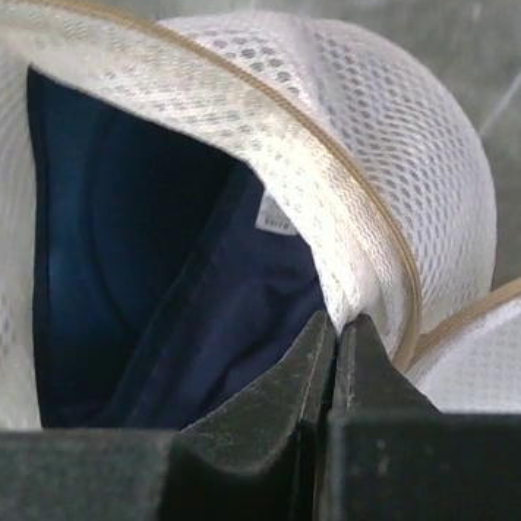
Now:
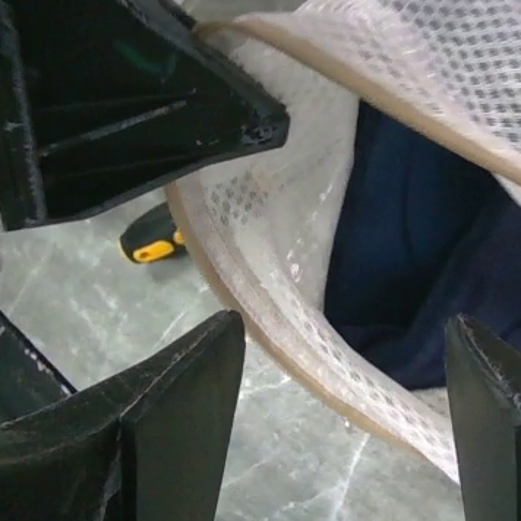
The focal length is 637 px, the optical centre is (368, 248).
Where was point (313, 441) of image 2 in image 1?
hidden
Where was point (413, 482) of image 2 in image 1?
hidden
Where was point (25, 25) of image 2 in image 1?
out of view
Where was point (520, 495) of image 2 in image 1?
on the gripper
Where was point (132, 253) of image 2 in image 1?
out of view
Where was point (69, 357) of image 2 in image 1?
out of view
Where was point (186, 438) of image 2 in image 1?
on the gripper
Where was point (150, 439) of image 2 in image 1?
on the gripper
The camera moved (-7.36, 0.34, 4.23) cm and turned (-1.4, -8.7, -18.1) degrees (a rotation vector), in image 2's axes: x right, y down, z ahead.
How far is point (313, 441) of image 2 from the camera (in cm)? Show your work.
Same point in image 1: hidden, so can't triangulate
Estimated depth ≈ 29.8 cm
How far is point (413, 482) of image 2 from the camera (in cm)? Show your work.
Same point in image 1: hidden, so can't triangulate
Estimated depth ≈ 27.8 cm
